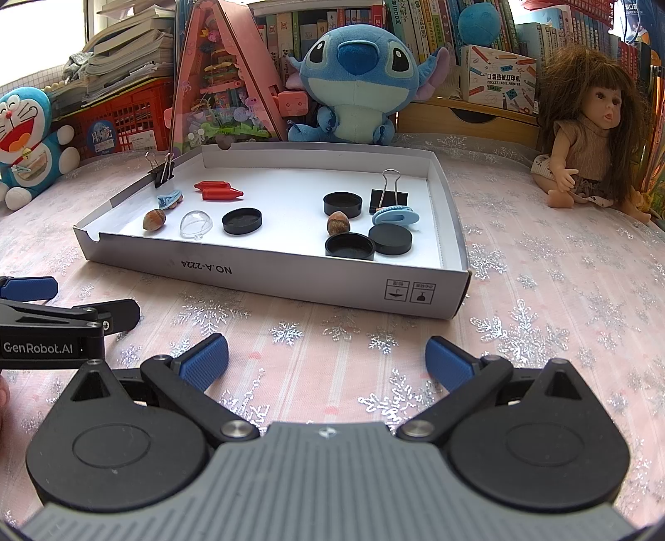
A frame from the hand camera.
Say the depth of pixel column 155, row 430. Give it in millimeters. Approx. 48 mm
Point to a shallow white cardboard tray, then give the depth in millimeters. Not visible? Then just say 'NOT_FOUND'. column 290, row 283, 175 mm
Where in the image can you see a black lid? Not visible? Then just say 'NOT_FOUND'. column 242, row 220
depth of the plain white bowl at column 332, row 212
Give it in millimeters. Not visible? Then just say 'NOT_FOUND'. NOT_FOUND
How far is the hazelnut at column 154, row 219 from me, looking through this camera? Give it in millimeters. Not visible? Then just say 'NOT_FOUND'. Approx. 245 mm
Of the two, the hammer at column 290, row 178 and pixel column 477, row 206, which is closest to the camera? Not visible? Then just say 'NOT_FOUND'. NOT_FOUND
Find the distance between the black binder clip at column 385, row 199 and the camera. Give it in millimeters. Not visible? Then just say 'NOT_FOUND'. Approx. 268 mm
